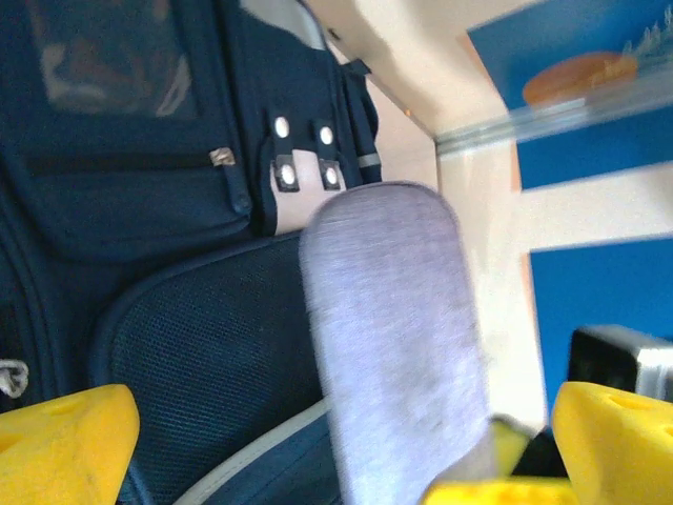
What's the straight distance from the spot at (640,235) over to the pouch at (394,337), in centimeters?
It comes to 67.6 centimeters.
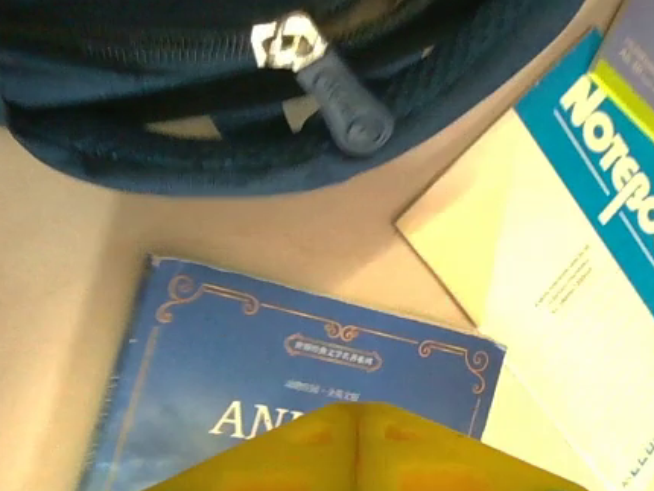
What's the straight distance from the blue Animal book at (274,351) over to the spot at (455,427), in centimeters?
It comes to 8.3 centimeters.
